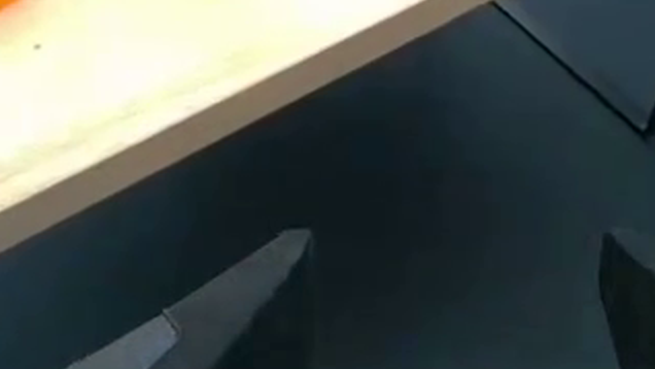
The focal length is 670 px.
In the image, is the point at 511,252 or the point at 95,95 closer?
the point at 95,95

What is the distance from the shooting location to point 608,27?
34.2 cm

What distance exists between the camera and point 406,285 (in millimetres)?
281

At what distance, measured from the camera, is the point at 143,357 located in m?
0.069

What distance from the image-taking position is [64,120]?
0.515 feet

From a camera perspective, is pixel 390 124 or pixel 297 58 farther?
pixel 390 124

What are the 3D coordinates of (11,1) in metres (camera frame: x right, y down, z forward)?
(-0.083, -0.049, 0.182)

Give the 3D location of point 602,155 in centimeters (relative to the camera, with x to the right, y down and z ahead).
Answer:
(12.9, -1.3, 30.1)

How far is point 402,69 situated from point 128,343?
291 millimetres

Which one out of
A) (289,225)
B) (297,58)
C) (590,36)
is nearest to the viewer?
(297,58)

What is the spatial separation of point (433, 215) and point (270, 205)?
0.075 m

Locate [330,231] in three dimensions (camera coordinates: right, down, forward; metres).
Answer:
(0.002, 0.021, 0.301)

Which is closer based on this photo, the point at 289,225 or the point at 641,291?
the point at 641,291

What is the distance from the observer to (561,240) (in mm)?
281

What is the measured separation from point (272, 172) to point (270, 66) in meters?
0.166

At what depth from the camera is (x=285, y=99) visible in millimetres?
165

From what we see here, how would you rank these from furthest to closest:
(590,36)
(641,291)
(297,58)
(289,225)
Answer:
1. (590,36)
2. (289,225)
3. (297,58)
4. (641,291)

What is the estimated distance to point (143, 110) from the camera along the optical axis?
15.6 centimetres

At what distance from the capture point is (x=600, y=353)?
0.253m

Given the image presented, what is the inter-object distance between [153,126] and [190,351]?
0.092 metres

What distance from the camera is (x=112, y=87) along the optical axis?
6.33 inches

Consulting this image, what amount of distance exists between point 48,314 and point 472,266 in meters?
0.182

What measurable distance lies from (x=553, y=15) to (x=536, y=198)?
119 millimetres
